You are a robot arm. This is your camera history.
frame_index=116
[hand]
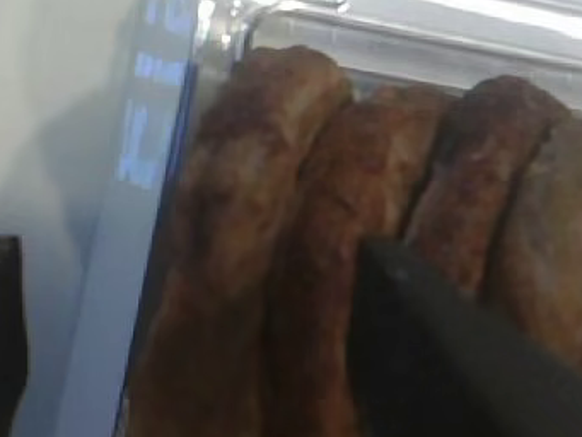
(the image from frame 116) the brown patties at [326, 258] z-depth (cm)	14.0
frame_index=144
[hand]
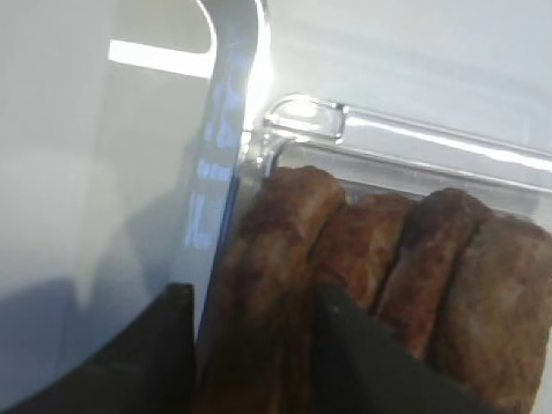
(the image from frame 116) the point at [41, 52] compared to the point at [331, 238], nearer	point at [331, 238]
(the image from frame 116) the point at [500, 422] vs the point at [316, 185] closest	point at [500, 422]
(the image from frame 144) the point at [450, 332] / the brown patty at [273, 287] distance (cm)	5.5
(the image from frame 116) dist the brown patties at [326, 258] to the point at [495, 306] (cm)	3.4
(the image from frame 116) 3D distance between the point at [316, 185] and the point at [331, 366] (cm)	3.0
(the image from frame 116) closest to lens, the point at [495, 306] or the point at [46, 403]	point at [495, 306]
